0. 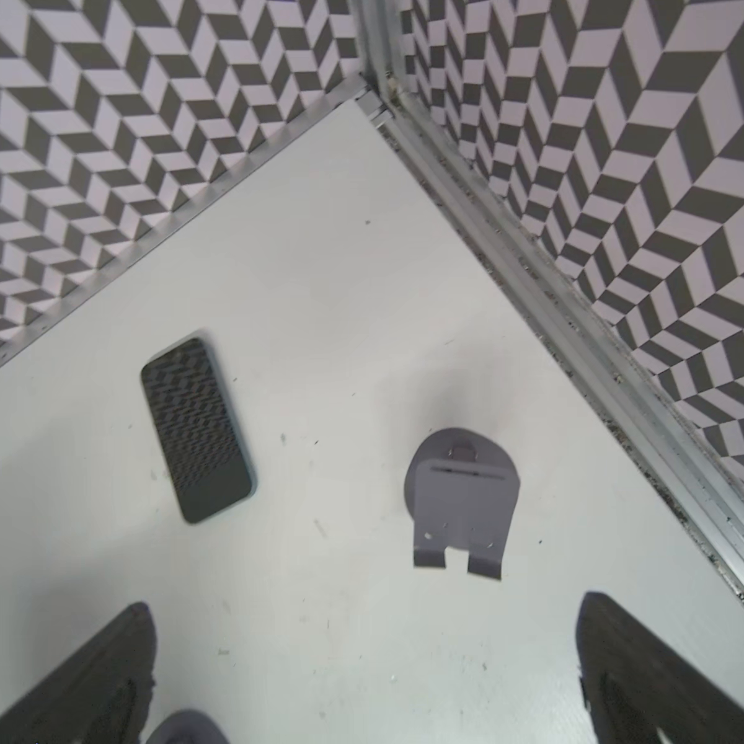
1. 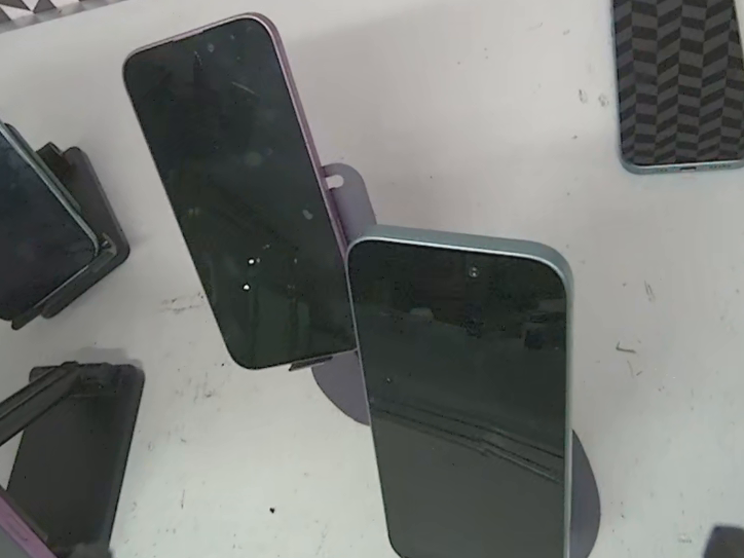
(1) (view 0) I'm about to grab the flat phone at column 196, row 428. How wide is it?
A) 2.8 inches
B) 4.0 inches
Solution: A)
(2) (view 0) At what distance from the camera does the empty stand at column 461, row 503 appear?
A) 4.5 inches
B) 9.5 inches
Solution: B)
